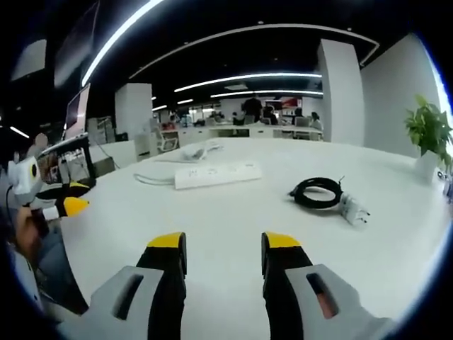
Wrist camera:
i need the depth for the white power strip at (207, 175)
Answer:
Looks like 32.9 cm.
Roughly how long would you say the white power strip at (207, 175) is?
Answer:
19.8 cm.
